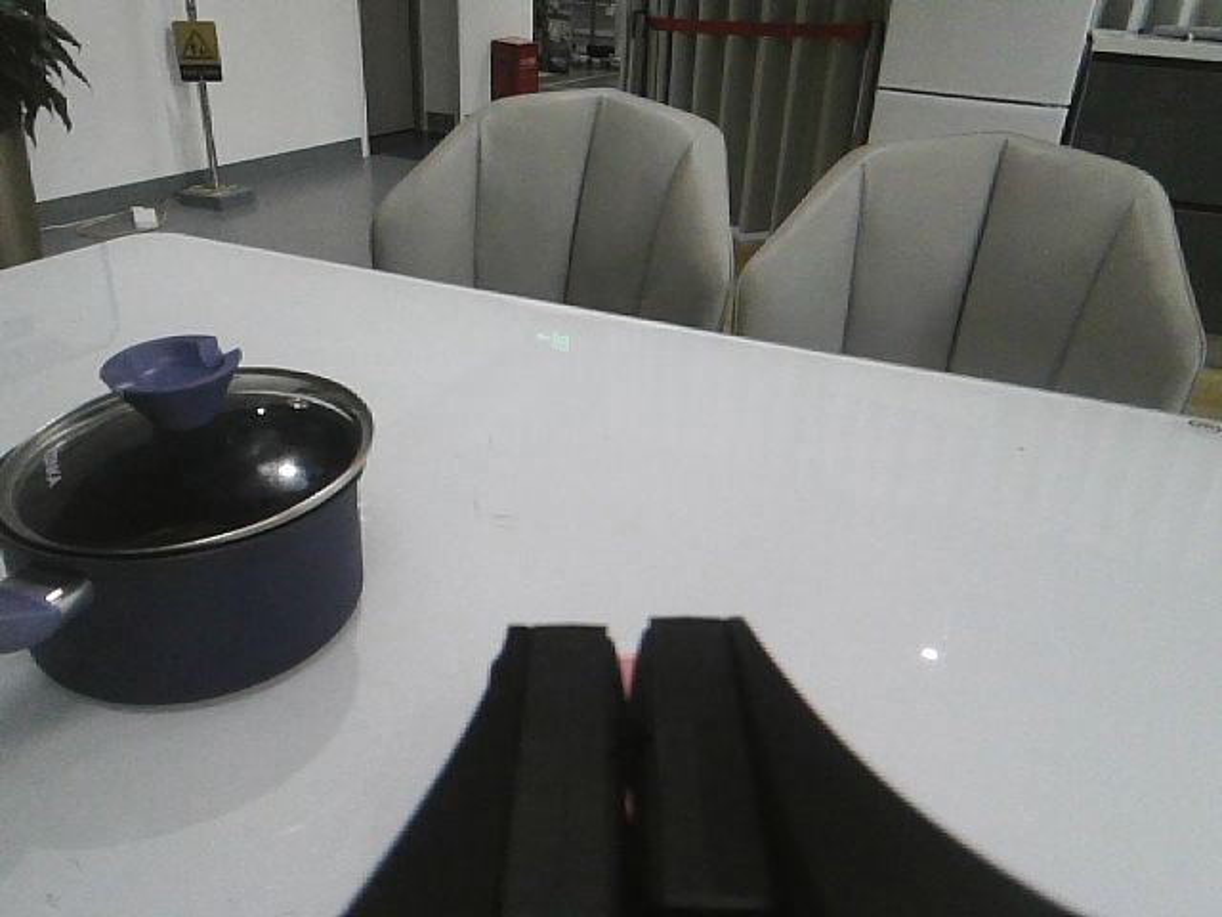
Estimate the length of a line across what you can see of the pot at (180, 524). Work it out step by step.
True size ≈ 17.1 cm
Edges: (186, 337), (186, 700)
Apparent size = 700 - 337 = 363 px
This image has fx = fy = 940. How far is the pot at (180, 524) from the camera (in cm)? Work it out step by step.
Depth = focal length * true size / apparent size = 940 * 17.1 / 363 = 44.3 cm
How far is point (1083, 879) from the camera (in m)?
0.377
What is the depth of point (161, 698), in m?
0.430
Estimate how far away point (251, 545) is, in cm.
40.3
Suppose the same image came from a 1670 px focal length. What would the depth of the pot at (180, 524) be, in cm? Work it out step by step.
Depth = focal length * true size / apparent size = 1670 * 17.1 / 363 = 78.7 cm
